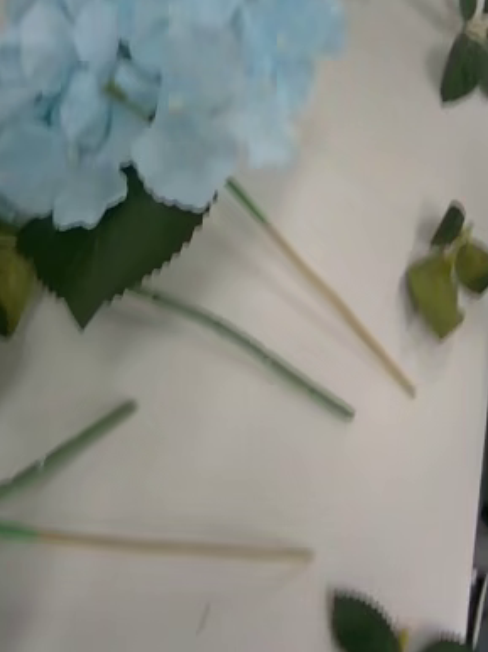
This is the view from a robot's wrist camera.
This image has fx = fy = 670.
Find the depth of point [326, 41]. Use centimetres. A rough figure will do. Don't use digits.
twenty-seven centimetres
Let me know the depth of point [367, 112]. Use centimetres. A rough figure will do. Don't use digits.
forty-four centimetres
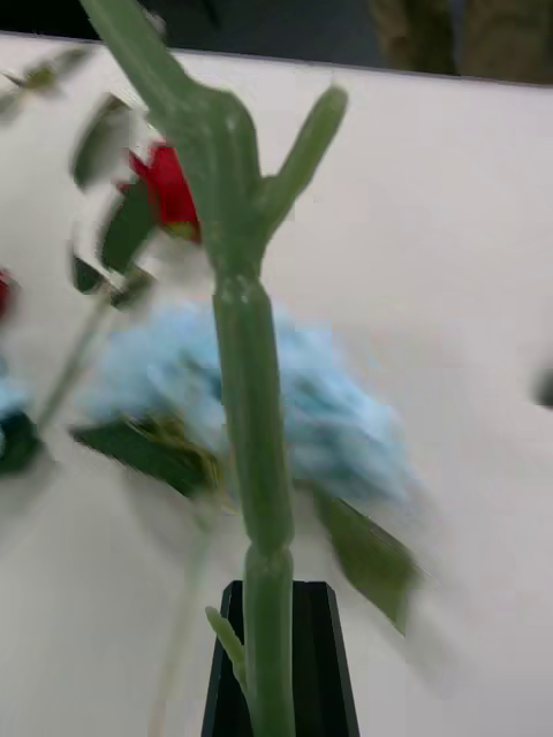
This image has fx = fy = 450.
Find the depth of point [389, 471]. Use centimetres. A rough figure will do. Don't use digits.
twenty-five centimetres
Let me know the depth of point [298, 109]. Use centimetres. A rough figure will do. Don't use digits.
thirty-nine centimetres
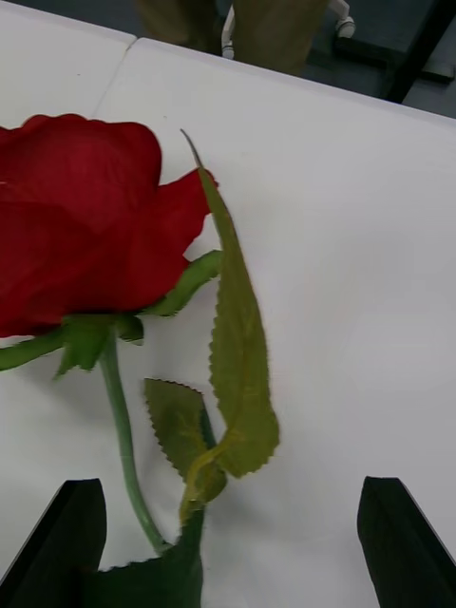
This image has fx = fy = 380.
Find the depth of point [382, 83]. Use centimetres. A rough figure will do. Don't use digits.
one hundred twenty-one centimetres
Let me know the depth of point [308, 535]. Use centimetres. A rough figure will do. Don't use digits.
fourteen centimetres
